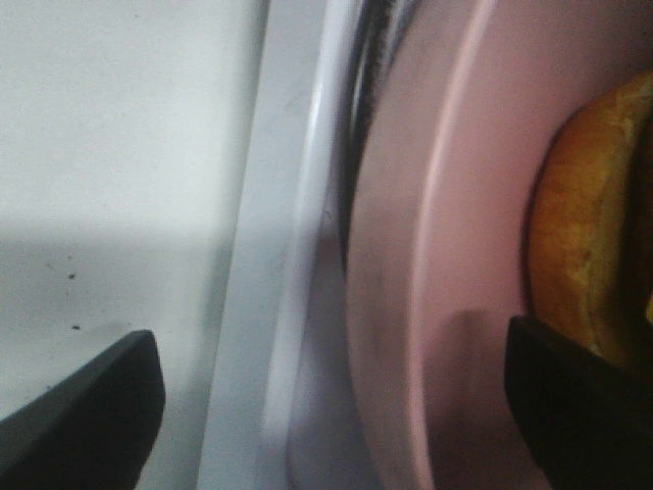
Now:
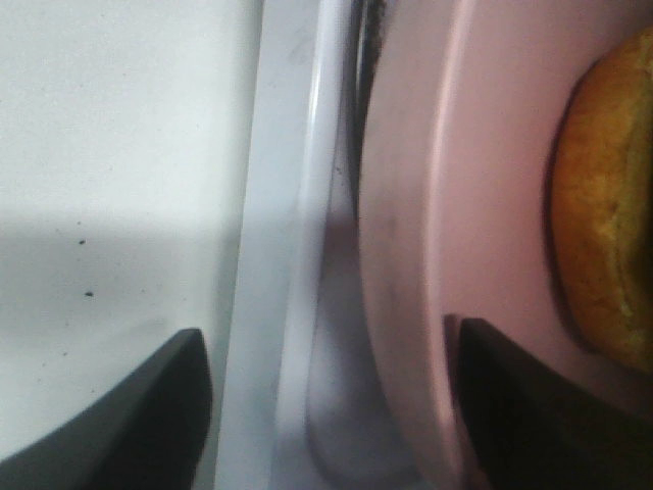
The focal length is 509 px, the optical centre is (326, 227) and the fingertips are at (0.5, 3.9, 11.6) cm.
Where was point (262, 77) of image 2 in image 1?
[260, 118]
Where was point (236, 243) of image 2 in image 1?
[227, 258]
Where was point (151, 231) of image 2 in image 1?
[142, 244]
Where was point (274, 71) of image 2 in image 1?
[271, 118]
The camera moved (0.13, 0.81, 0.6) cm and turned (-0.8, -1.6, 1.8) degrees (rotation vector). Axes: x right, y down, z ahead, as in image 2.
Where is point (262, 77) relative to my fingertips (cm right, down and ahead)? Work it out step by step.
Same point in image 1: (260, 118)
Lens distortion: small
Corrected for the turn = (260, 118) rotated by (0.8, 1.6, -1.8) degrees = (271, 113)
Shift in y = 113 − 77 = 36 px
Pixels from centre = 113 − 227 = -114 px
Depth = (focal length × move down − pixels from centre × move ahead) ÷ shift = (509 × 0.81 − (-114) × 0.6) ÷ 36 = (412.29 − (-68.4)) ÷ 36 = 480.69 ÷ 36 = 13.4 cm
Right of the camera = (x − centre x) × depth ÷ focal length = (262 − 326) × 13.4 ÷ 509 = -1.7 cm
Down from the camera = (y − centre y) × depth ÷ focal length = (77 − 227) × 13.4 ÷ 509 = -3.9 cm
Offset = (right, down, depth) − fingertips = (-1.7, -3.9, 13.4) − (0.5, 3.9, 11.6) = (-2.2, -7.8, 1.8) cm
Would the fingertips close on that exact spot? no
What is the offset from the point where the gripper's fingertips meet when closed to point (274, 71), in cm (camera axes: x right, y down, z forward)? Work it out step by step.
Same point in image 1: (271, 118)
Lens distortion: small
Corrected for the turn = (271, 118) rotated by (0.8, 1.6, -1.8) degrees = (282, 112)
Shift in y = 112 − 71 = 41 px
Pixels from centre = 112 − 227 = -115 px
Depth = (focal length × move down − pixels from centre × move ahead) ÷ shift = (509 × 0.81 − (-115) × 0.6) ÷ 41 = (412.29 − (-69)) ÷ 41 = 481.29 ÷ 41 = 11.7 cm
Right of the camera = (x − centre x) × depth ÷ focal length = (274 − 326) × 11.7 ÷ 509 = -1.2 cm
Down from the camera = (y − centre y) × depth ÷ focal length = (71 − 227) × 11.7 ÷ 509 = -3.6 cm
Offset = (right, down, depth) − fingertips = (-1.2, -3.6, 11.7) − (0.5, 3.9, 11.6) = (-1.7, -7.5, 0.1) cm
Would the fingertips close on that exact spot? no
